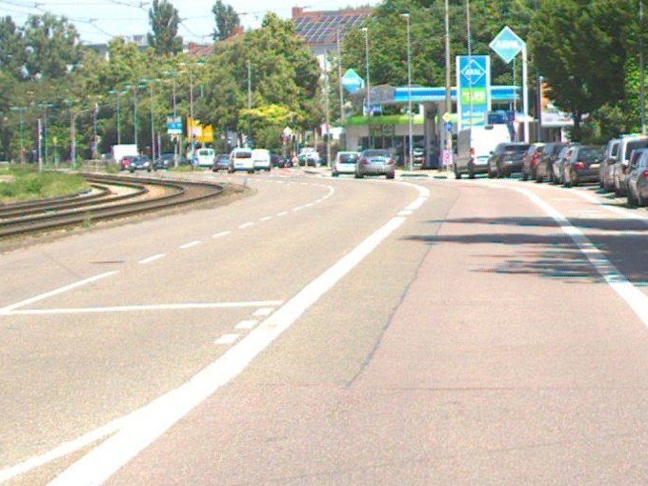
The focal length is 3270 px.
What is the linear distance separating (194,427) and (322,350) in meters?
6.42

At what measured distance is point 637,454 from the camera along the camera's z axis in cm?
1621

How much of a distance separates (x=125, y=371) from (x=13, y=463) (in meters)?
6.25

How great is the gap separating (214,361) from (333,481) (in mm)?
8468

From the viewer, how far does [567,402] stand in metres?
19.2

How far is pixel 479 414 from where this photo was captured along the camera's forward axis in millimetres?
18563

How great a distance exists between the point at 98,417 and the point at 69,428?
0.61 metres

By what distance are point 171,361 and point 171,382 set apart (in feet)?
6.94

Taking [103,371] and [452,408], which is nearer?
[452,408]

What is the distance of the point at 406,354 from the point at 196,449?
7.56 metres

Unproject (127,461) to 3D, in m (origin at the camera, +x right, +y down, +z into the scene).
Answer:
(-0.94, 1.04, 15.82)

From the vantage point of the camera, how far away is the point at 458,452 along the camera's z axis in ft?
53.4

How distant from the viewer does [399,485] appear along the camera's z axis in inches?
577

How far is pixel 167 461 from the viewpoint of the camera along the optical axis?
1577cm

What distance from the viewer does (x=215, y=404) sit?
1929 cm

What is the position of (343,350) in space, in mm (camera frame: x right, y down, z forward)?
(147, 788, 24166)

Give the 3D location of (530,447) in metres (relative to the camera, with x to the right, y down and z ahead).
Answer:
(1.04, 1.03, 16.52)

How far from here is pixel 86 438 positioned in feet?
56.7

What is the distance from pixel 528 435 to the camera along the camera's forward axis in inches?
676
